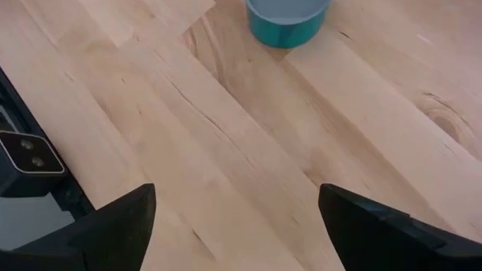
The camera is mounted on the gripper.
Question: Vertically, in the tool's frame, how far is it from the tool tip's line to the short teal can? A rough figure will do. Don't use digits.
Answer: up by seven centimetres

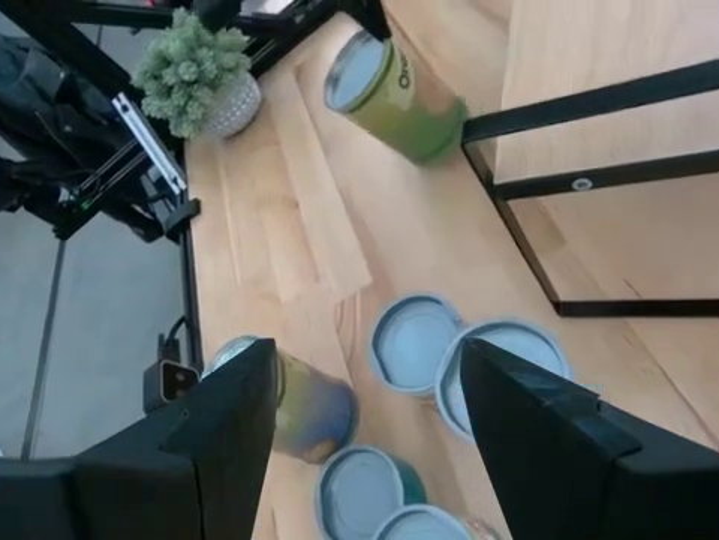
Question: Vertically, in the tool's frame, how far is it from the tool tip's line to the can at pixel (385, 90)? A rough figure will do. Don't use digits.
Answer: up by six centimetres

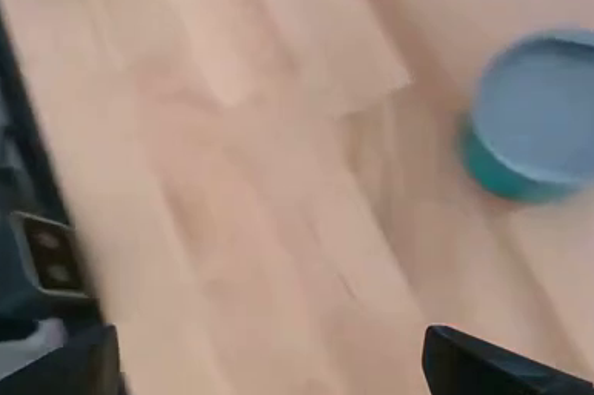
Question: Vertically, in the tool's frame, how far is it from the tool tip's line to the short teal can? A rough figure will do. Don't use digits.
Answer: up by four centimetres

